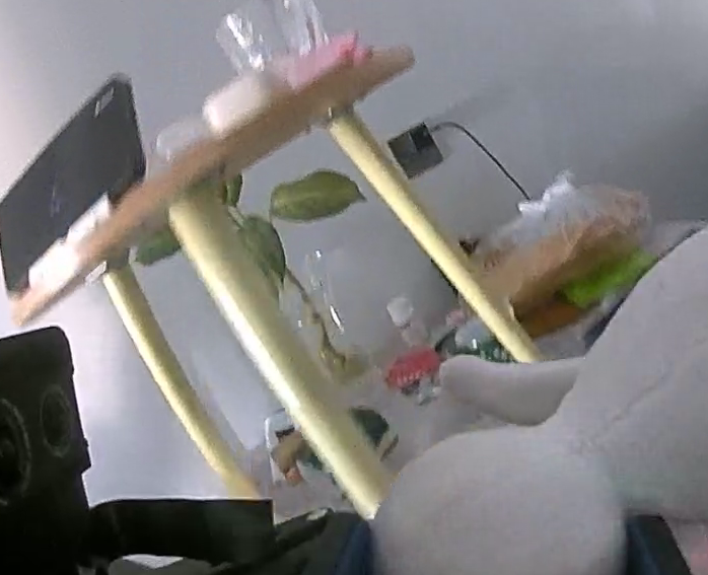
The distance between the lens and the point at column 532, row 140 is 119 cm.
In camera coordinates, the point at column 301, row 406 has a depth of 35 cm.
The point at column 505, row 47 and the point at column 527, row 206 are 36 cm apart.
